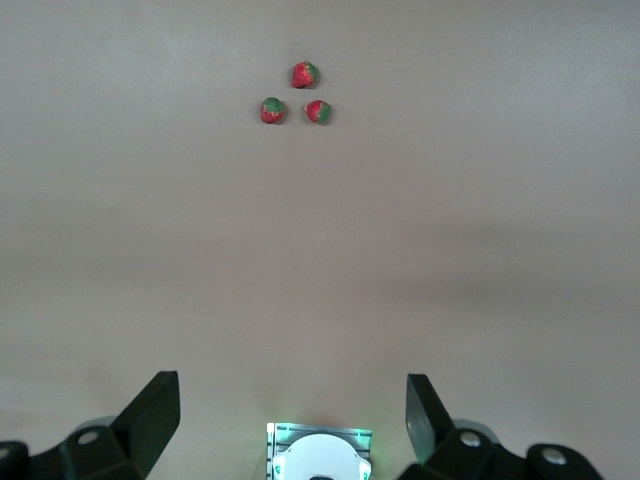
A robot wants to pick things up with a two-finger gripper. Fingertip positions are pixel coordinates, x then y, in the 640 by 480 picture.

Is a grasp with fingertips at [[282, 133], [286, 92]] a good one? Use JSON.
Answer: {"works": false, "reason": "slips"}

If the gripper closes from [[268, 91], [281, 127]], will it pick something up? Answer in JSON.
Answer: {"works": true}

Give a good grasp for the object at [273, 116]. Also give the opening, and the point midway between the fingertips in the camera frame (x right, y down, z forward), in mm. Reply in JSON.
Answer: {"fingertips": [[270, 131], [274, 90]], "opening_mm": 56, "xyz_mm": [-71, -186, 552]}

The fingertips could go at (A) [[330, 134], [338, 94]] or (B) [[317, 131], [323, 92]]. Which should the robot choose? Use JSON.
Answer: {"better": "B", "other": "slips"}

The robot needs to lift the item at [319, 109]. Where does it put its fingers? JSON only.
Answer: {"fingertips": [[310, 128], [324, 93]]}

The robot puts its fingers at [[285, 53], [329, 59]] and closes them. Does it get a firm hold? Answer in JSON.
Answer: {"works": false, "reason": "slips"}

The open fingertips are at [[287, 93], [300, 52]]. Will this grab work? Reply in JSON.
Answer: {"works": false, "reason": "slips"}

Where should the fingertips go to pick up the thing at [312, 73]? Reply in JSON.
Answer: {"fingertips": [[284, 63], [324, 88]]}

